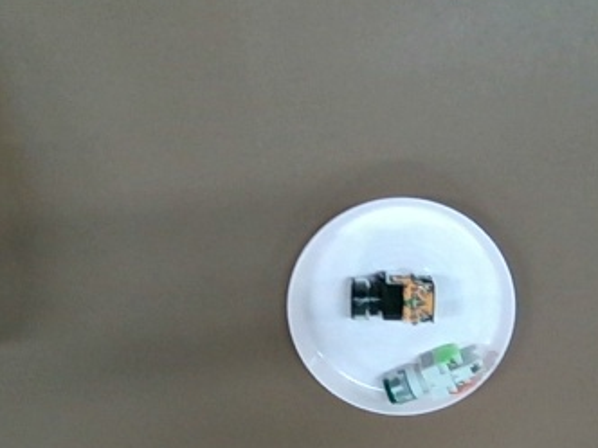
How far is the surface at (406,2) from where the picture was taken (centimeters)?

It's roughly 52.8 cm from the lens.

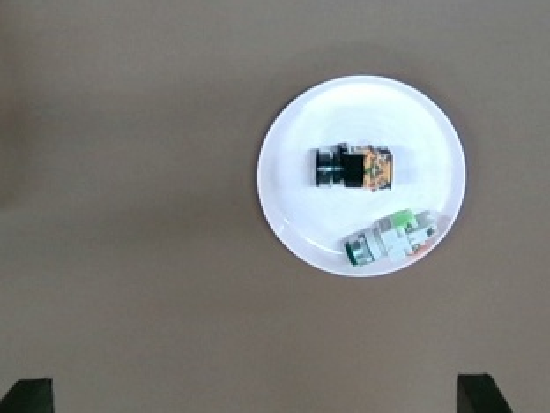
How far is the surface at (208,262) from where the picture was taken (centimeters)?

It's roughly 65.6 cm from the lens.

